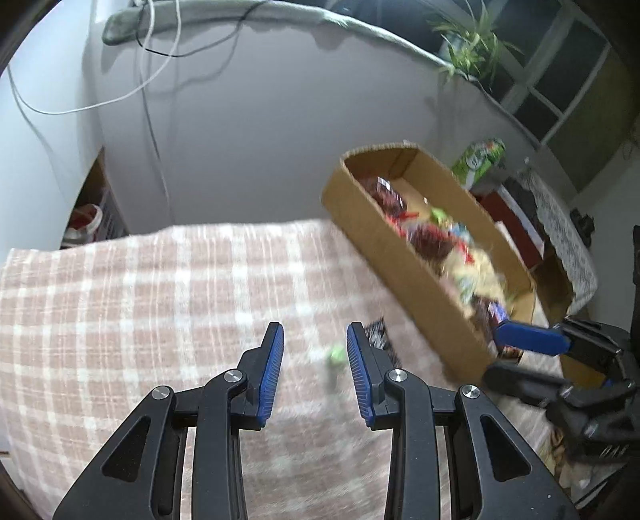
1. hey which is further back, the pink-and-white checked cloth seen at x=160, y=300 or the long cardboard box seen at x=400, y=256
The long cardboard box.
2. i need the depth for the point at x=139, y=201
Roughly 55.4 centimeters.
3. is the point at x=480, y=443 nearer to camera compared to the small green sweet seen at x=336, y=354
Yes.
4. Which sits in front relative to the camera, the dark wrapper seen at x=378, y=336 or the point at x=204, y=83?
The dark wrapper seen at x=378, y=336.
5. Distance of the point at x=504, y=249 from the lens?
Roughly 25.1 centimeters.
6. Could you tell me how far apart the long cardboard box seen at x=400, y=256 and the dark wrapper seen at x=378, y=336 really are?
Roughly 6.8 centimeters.
